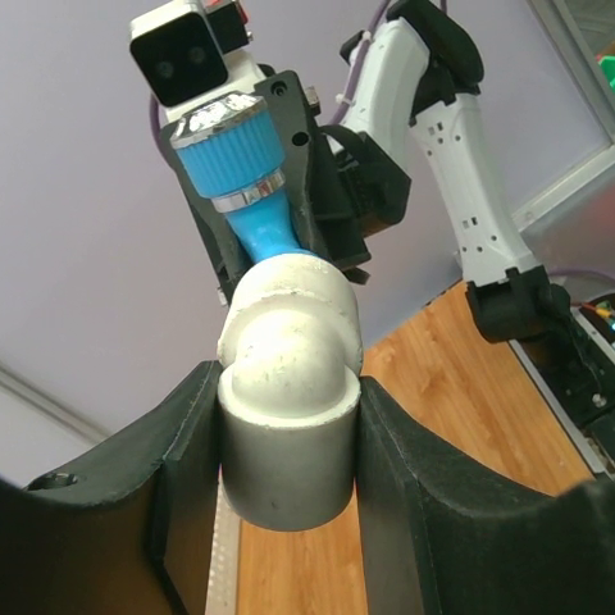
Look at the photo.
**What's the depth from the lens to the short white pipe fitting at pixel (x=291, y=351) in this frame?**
Roughly 11.9 cm.

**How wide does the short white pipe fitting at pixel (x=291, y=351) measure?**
Roughly 3.1 cm.

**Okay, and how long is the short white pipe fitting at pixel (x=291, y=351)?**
Roughly 7.1 cm.

